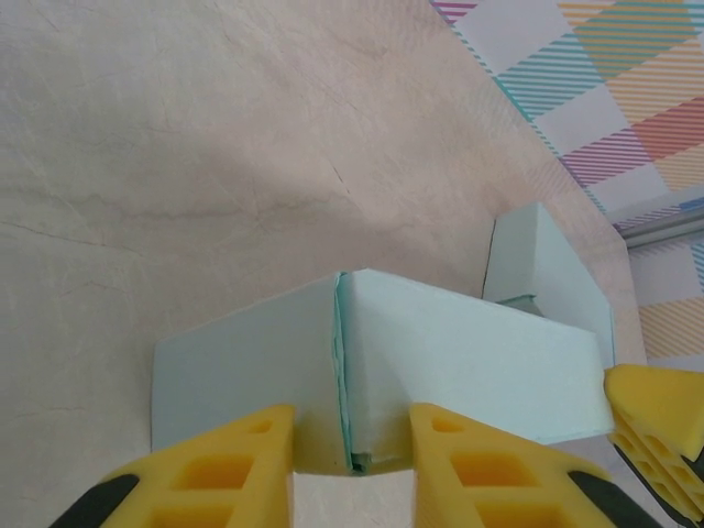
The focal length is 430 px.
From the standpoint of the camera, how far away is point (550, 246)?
1.137ft

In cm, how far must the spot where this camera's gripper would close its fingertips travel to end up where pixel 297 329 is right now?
2.4

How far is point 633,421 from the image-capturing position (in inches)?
6.64

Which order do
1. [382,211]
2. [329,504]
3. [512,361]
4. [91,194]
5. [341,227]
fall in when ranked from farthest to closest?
[382,211], [341,227], [329,504], [91,194], [512,361]

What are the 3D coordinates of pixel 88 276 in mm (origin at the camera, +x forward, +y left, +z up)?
(150, 90, -4)

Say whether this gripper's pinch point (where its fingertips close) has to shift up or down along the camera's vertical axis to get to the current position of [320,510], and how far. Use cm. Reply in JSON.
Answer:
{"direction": "down", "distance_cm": 7.3}

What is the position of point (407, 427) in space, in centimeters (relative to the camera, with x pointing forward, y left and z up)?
(8.9, -1.3, -3.3)

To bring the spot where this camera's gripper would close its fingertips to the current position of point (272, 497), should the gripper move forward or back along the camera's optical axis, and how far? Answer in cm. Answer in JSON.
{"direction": "back", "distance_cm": 3.0}

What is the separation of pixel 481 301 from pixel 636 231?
29.54 inches

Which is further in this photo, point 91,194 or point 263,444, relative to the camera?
point 91,194

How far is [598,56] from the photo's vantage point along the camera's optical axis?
471 millimetres

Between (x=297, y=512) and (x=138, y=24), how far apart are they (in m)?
0.222

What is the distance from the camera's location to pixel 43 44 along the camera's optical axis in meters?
0.159

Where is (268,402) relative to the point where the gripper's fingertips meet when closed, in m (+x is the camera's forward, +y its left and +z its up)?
(0.009, 0.019, 0.003)

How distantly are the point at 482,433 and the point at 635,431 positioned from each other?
5.54 inches

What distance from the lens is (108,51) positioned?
0.176 metres

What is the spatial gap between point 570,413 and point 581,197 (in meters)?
0.521

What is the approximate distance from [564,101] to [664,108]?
119 millimetres

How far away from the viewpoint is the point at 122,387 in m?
0.149

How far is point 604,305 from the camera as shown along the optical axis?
0.402 m

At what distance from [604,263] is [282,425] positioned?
62.3cm

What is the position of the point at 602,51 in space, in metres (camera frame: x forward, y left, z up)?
(0.466, -0.279, 0.234)

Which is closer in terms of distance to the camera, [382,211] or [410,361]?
[410,361]

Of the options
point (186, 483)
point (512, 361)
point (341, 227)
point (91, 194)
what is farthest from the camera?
point (341, 227)

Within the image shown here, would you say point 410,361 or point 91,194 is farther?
point 91,194

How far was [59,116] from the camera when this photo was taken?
15.7cm

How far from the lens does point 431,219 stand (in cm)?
31.2
